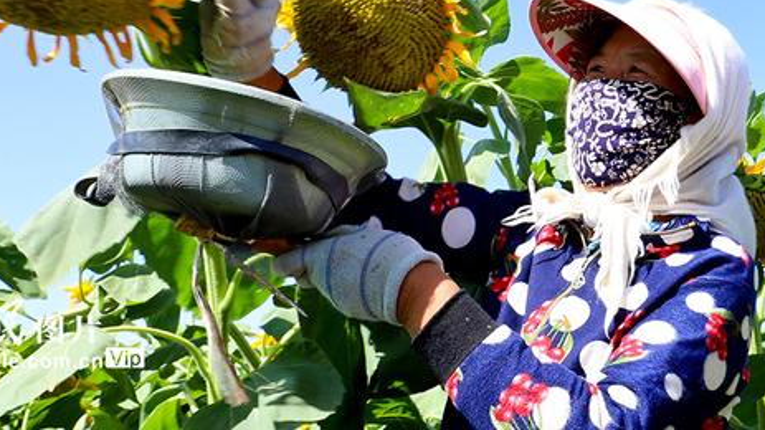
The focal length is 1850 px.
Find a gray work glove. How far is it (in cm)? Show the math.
Position in the image: (357, 268)
Endpoints: (273, 265), (440, 265)
Apparent size = 440 - 273 = 167 px
True size ~ 18.3 cm
Depth = focal length * true size / apparent size = 1850 * 18.3 / 167 = 202.7 cm
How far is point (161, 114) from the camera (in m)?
1.91
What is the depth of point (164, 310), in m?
2.74
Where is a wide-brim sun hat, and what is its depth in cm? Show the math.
Position in the image: (228, 156)
Endpoints: (113, 129), (374, 182)
Apparent size = sqrt((374 - 113)**2 + (182 - 129)**2) = 266 px
True size ~ 27.5 cm
Depth = focal length * true size / apparent size = 1850 * 27.5 / 266 = 191.3 cm
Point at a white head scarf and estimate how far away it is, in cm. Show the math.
Position in the image: (673, 171)
Endpoints: (603, 326), (742, 52)
Apparent size = sqrt((742 - 603)**2 + (326 - 52)**2) = 307 px
True size ~ 36.5 cm
Depth = focal length * true size / apparent size = 1850 * 36.5 / 307 = 220.0 cm
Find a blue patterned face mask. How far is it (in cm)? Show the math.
Position in the image: (620, 128)
Endpoints: (572, 156), (678, 96)
Apparent size = sqrt((678 - 572)**2 + (156 - 96)**2) = 122 px
True size ~ 14.4 cm
Depth = focal length * true size / apparent size = 1850 * 14.4 / 122 = 218.4 cm
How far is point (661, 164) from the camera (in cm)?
215.8
